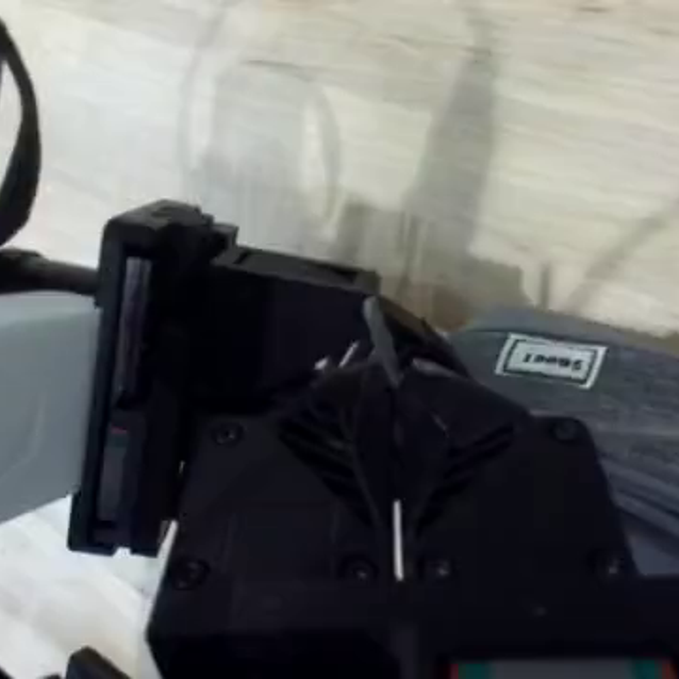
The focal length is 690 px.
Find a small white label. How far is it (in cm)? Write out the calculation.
Position in the image: (536, 357)
Edge pixels: (500, 354), (599, 367)
Apparent size = √((599 - 500)² + (367 - 354)²) = 100 px
True size ≈ 3.6 cm
Depth = focal length × true size / apparent size = 690 × 3.6 / 100 = 24.8 cm
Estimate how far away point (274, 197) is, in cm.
35.7
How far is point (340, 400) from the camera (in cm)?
15.4
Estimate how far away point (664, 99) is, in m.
0.269
